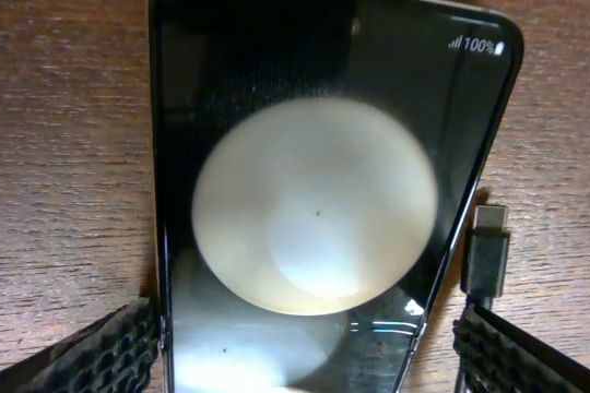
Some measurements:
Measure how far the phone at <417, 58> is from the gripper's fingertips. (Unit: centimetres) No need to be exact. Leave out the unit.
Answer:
7
